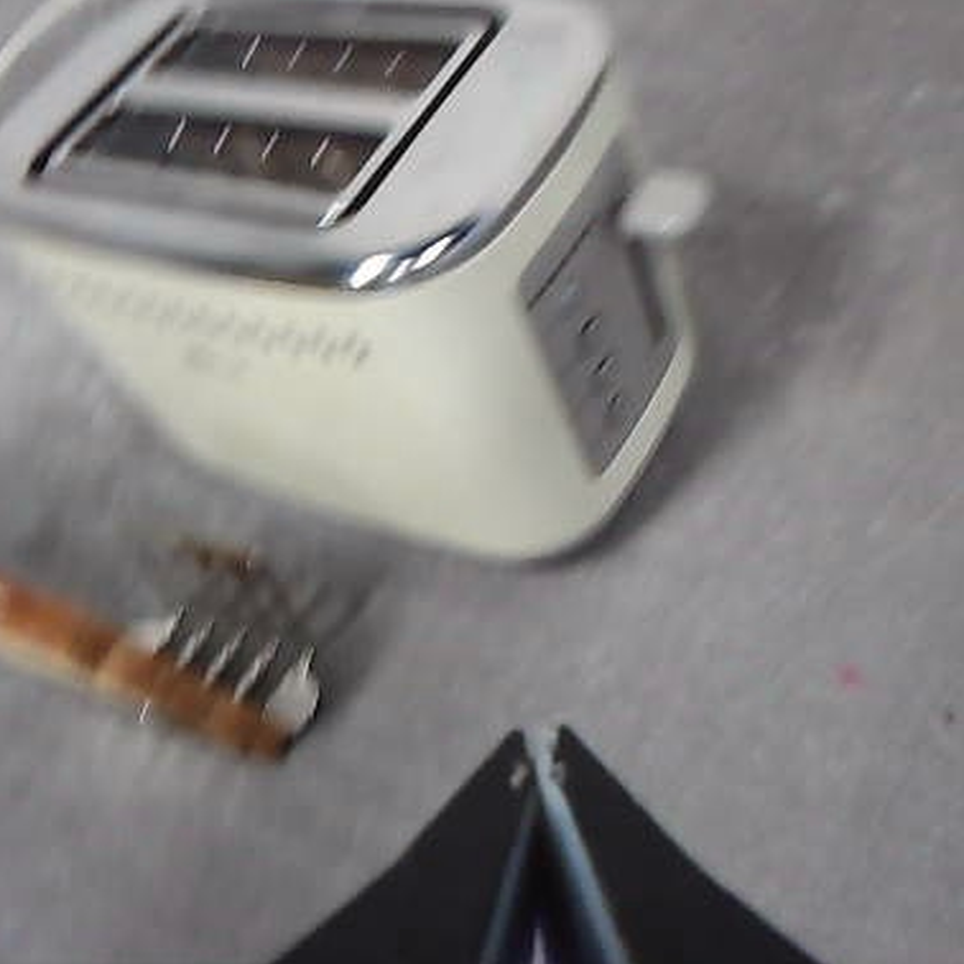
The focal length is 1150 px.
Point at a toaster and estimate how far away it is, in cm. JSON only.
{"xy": [348, 220], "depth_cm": 35.9}
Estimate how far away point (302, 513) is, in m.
0.55
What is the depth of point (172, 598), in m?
0.54
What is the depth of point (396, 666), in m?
0.48
